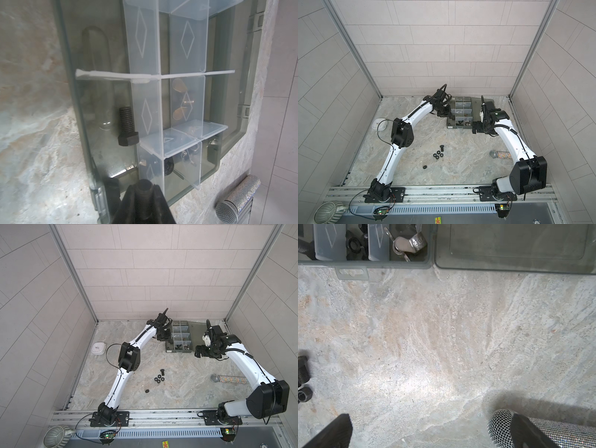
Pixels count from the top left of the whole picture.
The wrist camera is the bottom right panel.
Q1. Sideways move to line up with the glittery microphone at <583, 440>, please.
A1. 0.192 m right

Q2. How much should the hand move up or down, in its own frame, to line up with the glittery microphone at <583, 440>?
A2. 0.116 m down

Q3. How far is it, along the gripper's heading, from the fingertips to the glittery microphone at <583, 440>?
A3. 0.059 m

